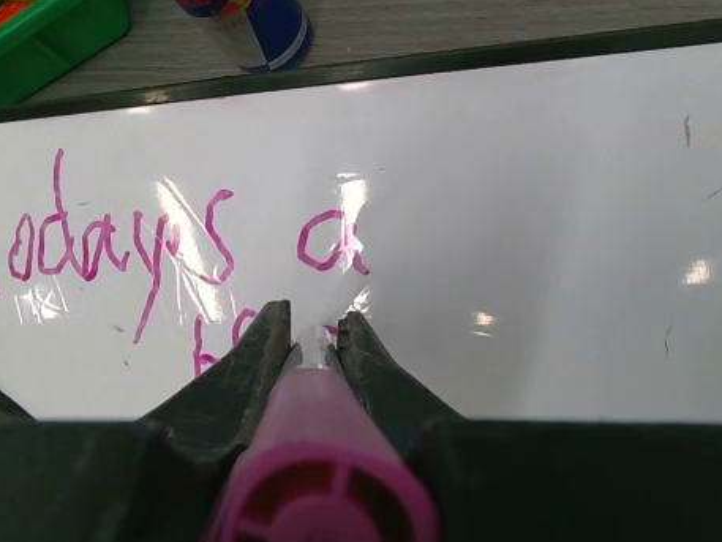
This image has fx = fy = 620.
Query: Can you estimate how far the spot at pixel (x=632, y=195) is from the pink marker seen at (x=310, y=503), in centimeters? Answer in a sentence.
Result: The segment joining the pink marker seen at (x=310, y=503) and the spot at pixel (x=632, y=195) has a length of 14.5 cm.
Query: Next, the distance between the spot at pixel (x=604, y=299) and the board seen at (x=561, y=218). Answer in centimeters. Answer in a sentence.
Result: The Euclidean distance from the spot at pixel (x=604, y=299) to the board seen at (x=561, y=218) measures 2.6 cm.
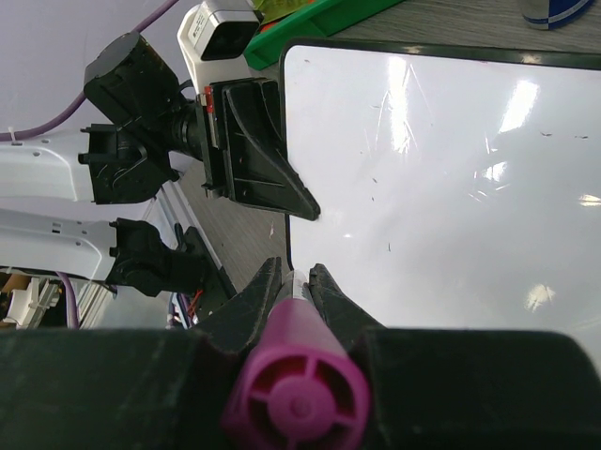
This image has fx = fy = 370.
Query: Can you estimate how far the spot at pixel (x=531, y=284) is from the spot at pixel (x=282, y=192), in centimeters? Answer in a sentence.
Result: The segment joining the spot at pixel (x=282, y=192) and the spot at pixel (x=531, y=284) has a length of 18.5 cm.
Query: Next, the distance between the marker seen at (x=296, y=399) and the spot at pixel (x=349, y=142). Answer in centimeters. Answer in a sentence.
Result: The Euclidean distance from the marker seen at (x=296, y=399) to the spot at pixel (x=349, y=142) measures 22.3 cm.
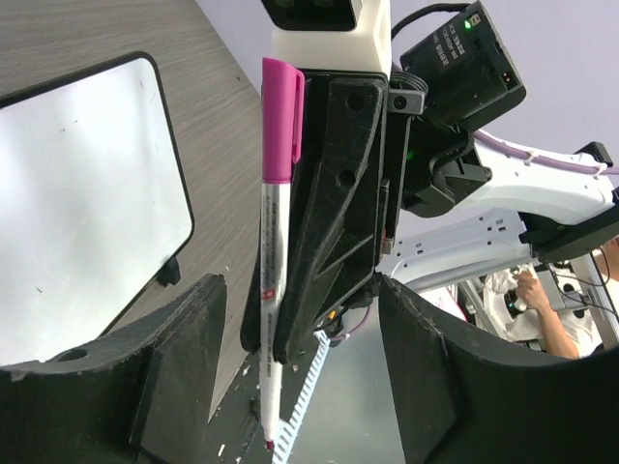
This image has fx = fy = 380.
Query: Can you estimate how far the marker seen at (x=274, y=280) is from the whiteboard seen at (x=87, y=203), in centimeters? Answer in a sentence.
Result: The segment joining the whiteboard seen at (x=87, y=203) and the marker seen at (x=274, y=280) has a length of 22.6 cm.
Query: Next, the distance between the spot at pixel (x=535, y=335) and the spot at pixel (x=535, y=191). Answer in centimeters. Answer in a sentence.
Result: The Euclidean distance from the spot at pixel (x=535, y=335) to the spot at pixel (x=535, y=191) measures 139.3 cm.
